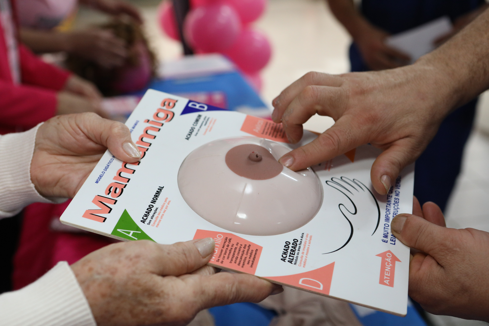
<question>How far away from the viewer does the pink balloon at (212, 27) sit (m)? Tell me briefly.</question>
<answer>1.46 m.</answer>
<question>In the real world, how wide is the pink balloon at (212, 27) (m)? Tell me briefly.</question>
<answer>0.20 m</answer>
